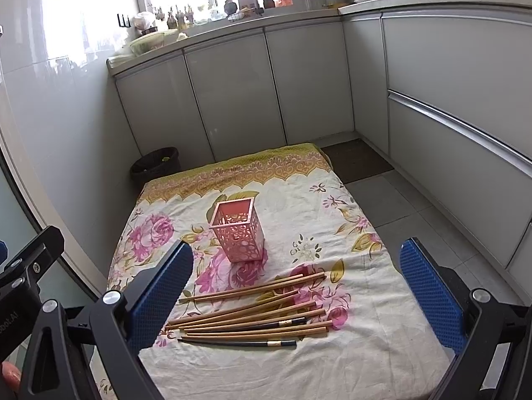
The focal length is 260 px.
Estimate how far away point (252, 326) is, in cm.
35.0
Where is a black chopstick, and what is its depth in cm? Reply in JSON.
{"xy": [209, 343], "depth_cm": 32.6}
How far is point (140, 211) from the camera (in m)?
0.671
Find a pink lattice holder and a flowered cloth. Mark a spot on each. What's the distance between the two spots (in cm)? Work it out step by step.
Pink lattice holder: pixel (242, 235), depth ≈ 44.6 cm
Flowered cloth: pixel (379, 362), depth ≈ 26.5 cm
Gap across the image ≈ 25.3 cm
Depth gap = 44.6 − 26.5 = 18.1 cm
Distance = √(gap across the image² + depth gap²) = √(25.3² + 18.1²) = 31.1 cm
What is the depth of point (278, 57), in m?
1.188
